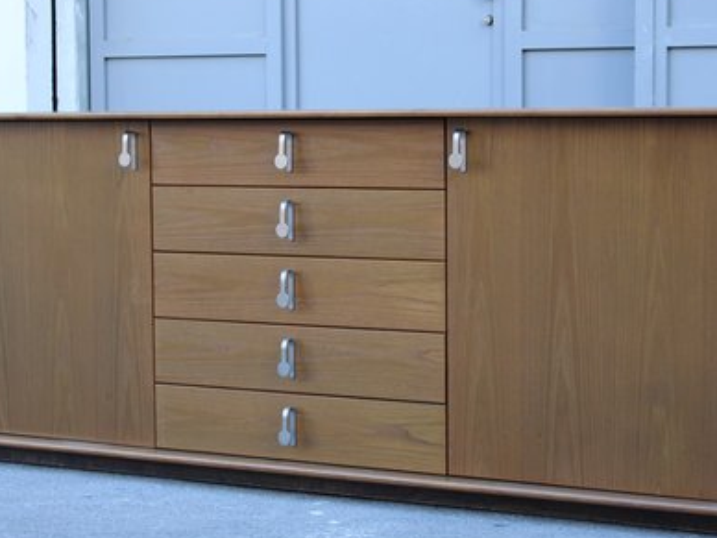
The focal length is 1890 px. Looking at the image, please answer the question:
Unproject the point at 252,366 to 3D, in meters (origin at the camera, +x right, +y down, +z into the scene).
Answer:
(-0.28, 0.26, 5.01)

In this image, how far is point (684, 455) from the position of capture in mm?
4454

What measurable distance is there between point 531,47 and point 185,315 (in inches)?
81.8

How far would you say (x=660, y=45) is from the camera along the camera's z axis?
251 inches

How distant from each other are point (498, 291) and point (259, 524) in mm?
824

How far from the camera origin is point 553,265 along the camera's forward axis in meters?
4.58

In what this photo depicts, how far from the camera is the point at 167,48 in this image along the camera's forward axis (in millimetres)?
7301

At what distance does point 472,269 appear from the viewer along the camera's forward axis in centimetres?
470

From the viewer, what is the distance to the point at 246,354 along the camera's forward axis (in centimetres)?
502

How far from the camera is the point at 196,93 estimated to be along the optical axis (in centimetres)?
725

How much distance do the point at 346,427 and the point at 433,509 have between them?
31cm

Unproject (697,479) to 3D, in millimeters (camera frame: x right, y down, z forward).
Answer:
(799, 496, 4446)

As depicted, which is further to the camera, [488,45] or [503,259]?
[488,45]

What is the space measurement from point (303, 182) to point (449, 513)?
928 mm

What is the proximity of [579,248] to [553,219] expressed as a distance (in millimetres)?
96

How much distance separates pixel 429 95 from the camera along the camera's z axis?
6847mm

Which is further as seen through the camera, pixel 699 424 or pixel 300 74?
pixel 300 74

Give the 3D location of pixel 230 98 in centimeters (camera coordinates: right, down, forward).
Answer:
(-49, -65, 719)

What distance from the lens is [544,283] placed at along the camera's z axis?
4599 mm

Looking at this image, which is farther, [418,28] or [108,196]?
[418,28]

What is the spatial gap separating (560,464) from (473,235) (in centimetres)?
60
